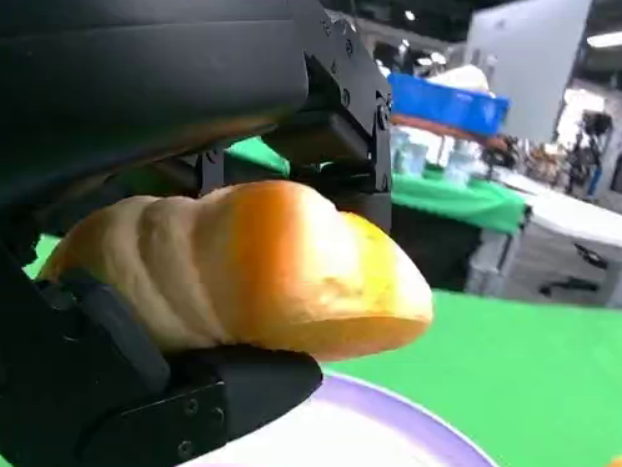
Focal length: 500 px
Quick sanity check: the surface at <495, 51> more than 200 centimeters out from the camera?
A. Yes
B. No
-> B. No
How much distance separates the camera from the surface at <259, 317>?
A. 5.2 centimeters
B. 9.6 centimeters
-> B. 9.6 centimeters
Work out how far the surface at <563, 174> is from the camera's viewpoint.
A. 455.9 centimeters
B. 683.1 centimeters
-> A. 455.9 centimeters
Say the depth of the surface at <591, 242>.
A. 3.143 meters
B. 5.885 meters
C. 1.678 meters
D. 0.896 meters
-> D. 0.896 meters
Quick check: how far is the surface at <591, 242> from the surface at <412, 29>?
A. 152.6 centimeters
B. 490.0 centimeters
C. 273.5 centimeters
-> B. 490.0 centimeters
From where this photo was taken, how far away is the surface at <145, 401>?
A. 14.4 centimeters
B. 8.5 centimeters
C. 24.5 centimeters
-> B. 8.5 centimeters
